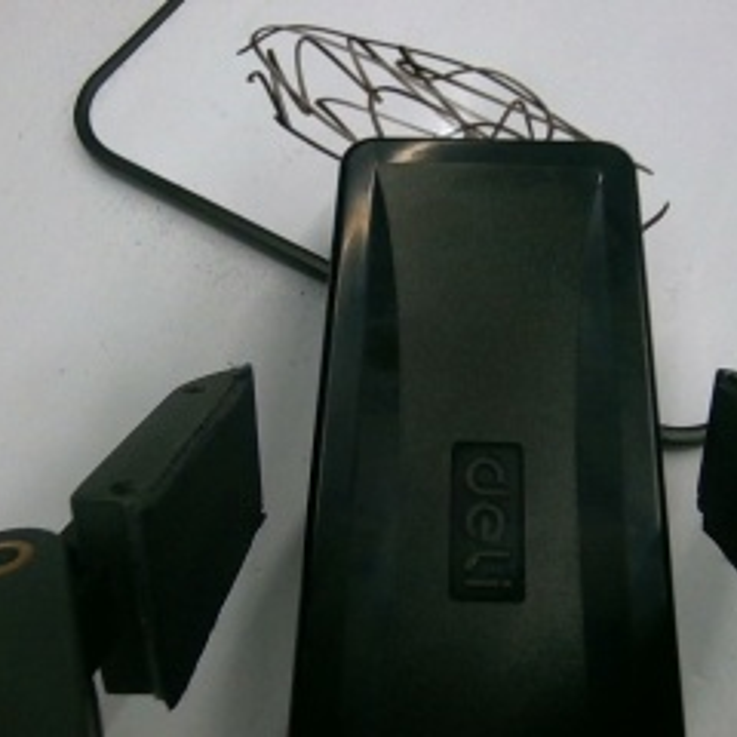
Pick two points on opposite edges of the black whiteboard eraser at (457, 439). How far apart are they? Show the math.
Physical size ≈ 4.2 cm
Edge pixels: (317, 439), (655, 439)
Size in pixels = 655 - 317 = 338 px
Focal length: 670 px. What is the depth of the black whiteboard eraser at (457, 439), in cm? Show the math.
Depth = focal length × physical size / size in pixels = 670 × 4.2 / 338 = 8.3 cm
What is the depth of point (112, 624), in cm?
6.4
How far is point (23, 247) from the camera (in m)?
0.14
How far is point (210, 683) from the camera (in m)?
0.11
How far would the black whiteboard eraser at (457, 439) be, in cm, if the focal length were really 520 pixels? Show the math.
Depth = focal length × physical size / size in pixels = 520 × 4.2 / 338 = 6.5 cm
